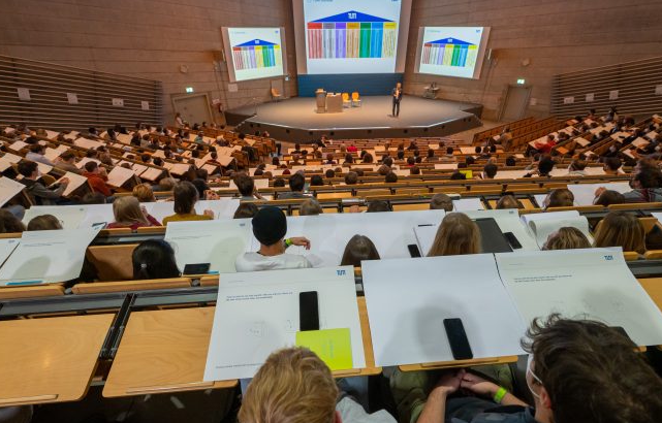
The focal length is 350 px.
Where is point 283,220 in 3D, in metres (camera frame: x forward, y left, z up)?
(2.14, 0.29, -0.05)

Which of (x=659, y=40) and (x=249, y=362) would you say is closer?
(x=249, y=362)

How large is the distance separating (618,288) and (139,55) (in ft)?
46.0

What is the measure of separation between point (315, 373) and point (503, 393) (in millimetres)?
905

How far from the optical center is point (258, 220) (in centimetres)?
210

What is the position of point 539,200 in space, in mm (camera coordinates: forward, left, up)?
(3900, -2374, 122)

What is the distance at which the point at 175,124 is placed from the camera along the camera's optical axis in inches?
517

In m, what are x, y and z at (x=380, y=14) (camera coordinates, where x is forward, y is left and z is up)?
(15.81, -2.24, 8.81)

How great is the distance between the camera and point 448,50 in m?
15.5

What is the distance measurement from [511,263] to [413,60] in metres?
17.4

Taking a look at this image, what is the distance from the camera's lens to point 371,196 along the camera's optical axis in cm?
433

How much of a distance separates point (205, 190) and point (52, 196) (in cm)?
251

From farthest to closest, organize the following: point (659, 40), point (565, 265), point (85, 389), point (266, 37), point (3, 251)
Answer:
point (266, 37) → point (659, 40) → point (3, 251) → point (565, 265) → point (85, 389)

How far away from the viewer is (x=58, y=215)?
358 centimetres

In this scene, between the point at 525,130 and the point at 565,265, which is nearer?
the point at 565,265

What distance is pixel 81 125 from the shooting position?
36.1ft

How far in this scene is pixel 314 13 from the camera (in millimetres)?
15541

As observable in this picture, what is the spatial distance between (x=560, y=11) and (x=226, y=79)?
12483 millimetres

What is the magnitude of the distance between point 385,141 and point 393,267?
428 inches

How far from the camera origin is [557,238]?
81.5 inches

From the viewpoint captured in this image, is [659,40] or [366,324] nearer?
[366,324]

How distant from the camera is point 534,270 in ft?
5.68

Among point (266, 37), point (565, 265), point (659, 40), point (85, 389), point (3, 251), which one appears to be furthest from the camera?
point (266, 37)
